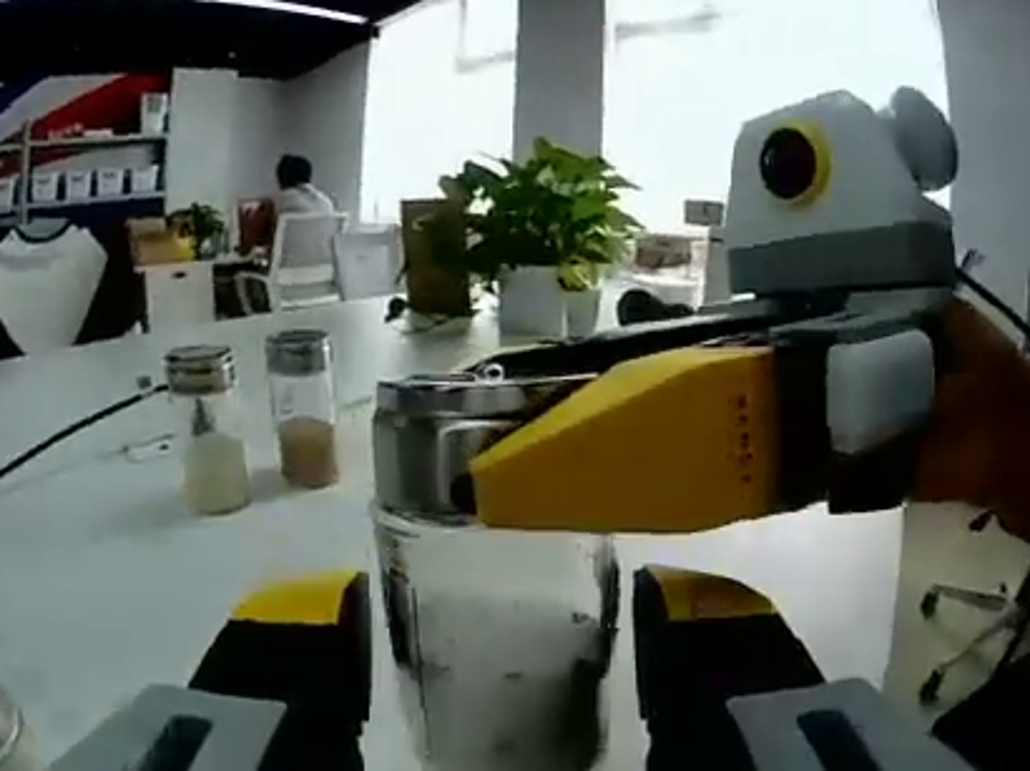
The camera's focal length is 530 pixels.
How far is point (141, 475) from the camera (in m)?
0.39
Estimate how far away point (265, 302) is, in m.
2.56
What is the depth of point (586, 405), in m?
0.07
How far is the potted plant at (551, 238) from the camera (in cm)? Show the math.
Real size ~ 32.8 cm
Edges: (462, 262), (630, 217)
Size in pixels = sqrt((630 - 462)**2 + (262 - 217)**2) = 174 px
Depth = focal length * real size / size in pixels = 530 * 32.8 / 174 = 99.9 cm
